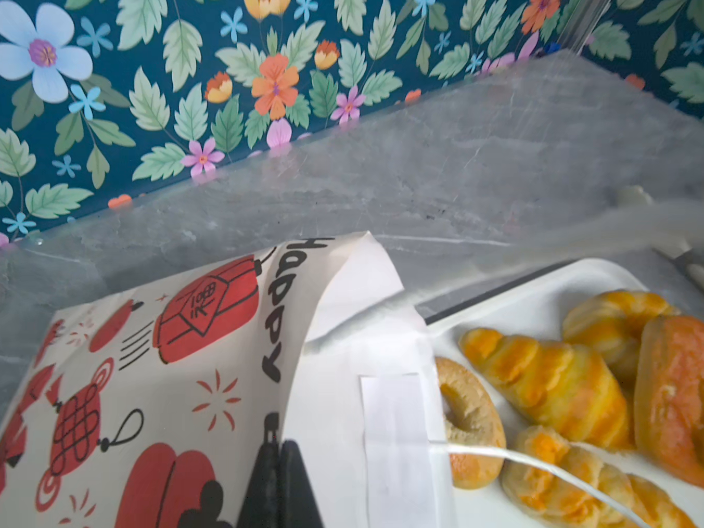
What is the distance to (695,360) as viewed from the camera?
12.20 inches

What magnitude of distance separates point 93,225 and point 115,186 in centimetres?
6.0

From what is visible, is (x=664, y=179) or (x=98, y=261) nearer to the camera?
(x=98, y=261)

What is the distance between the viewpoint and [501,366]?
13.53 inches

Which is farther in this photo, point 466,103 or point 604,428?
point 466,103

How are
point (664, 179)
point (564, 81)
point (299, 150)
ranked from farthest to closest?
point (564, 81) > point (664, 179) > point (299, 150)

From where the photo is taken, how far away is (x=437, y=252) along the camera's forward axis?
440 millimetres

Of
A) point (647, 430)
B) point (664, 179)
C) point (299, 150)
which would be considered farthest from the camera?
point (664, 179)

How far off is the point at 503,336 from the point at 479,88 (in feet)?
1.446

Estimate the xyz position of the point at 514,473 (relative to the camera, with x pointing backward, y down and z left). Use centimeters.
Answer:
(-29.6, 14.9, -11.9)

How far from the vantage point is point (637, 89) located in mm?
663

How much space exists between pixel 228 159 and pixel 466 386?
413 mm

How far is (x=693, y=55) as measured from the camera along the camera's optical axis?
657mm

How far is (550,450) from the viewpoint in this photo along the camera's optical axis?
0.297 meters

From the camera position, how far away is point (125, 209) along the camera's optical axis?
430mm

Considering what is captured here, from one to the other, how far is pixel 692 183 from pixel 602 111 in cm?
15.2

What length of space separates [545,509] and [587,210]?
347mm

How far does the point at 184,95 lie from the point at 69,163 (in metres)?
0.164

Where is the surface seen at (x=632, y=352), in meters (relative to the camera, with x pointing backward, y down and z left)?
(-0.346, 0.069, -0.227)

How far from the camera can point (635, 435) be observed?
0.315m

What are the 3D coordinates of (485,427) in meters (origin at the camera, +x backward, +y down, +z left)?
(-0.307, 0.123, -0.102)

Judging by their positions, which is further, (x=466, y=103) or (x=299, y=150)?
(x=466, y=103)

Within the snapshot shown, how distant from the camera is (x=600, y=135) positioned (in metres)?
0.589
